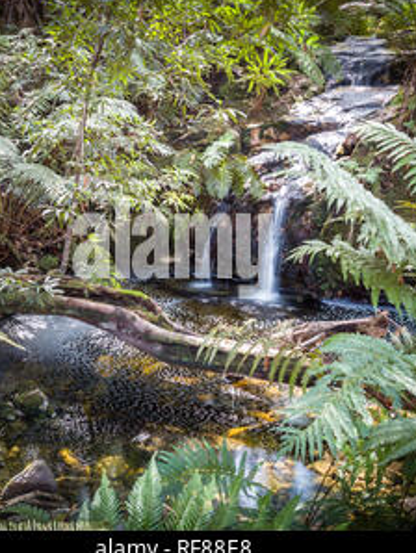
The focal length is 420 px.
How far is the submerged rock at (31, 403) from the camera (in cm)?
270.0
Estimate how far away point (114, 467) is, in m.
2.24
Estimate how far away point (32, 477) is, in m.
2.00
